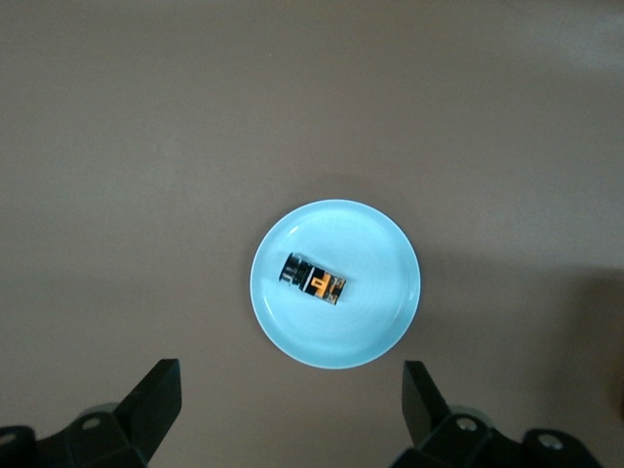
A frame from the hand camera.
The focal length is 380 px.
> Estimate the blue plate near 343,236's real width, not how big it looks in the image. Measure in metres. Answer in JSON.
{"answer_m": 0.186}
